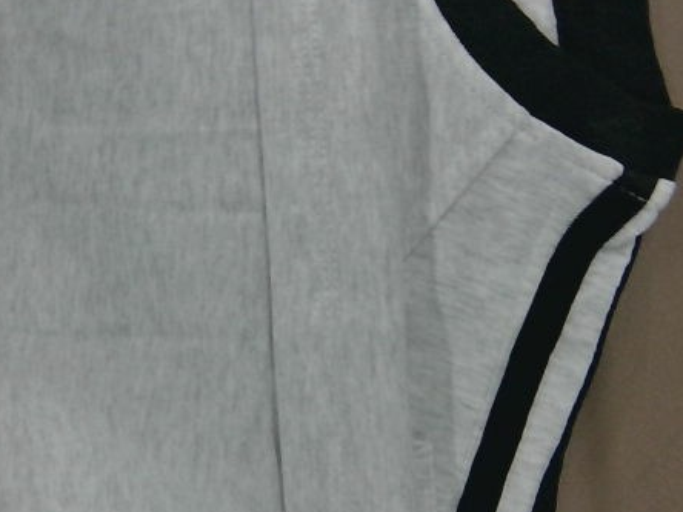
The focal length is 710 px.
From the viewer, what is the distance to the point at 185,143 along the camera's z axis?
0.226 m

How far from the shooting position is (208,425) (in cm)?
22.5

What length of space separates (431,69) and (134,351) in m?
0.129

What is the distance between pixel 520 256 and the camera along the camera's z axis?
217 millimetres

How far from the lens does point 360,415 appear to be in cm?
22.1

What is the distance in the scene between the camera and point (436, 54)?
0.720 ft

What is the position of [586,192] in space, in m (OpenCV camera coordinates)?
(0.075, -0.019, 0.215)

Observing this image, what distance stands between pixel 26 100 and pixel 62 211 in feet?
0.123

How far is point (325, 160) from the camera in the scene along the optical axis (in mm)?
222

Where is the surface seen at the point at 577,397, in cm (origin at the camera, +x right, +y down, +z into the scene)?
(7.1, 4.2, 21.5)

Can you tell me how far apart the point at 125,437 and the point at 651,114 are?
190 mm

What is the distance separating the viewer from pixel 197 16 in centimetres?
22.4

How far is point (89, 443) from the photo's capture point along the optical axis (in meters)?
0.227

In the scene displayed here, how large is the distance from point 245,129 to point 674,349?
0.150 meters

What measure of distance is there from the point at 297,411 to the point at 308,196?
0.067m

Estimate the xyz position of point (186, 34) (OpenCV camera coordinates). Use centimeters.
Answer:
(-4.9, -7.1, 22.4)

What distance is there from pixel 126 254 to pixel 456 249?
0.104 metres

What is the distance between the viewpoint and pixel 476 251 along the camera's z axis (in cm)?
21.9
